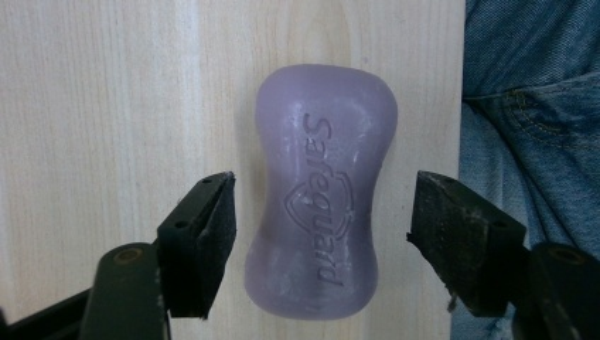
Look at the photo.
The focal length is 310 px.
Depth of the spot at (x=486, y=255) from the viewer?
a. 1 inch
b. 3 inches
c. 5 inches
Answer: b
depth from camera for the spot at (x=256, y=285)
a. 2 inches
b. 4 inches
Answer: b
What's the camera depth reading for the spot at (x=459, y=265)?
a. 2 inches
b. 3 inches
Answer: b
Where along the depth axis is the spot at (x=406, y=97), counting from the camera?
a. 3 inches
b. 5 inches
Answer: b
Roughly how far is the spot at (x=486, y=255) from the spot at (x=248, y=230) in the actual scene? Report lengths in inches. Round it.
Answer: 4 inches
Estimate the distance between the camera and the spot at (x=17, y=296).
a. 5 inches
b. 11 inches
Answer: a
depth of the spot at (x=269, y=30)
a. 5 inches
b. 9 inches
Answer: a
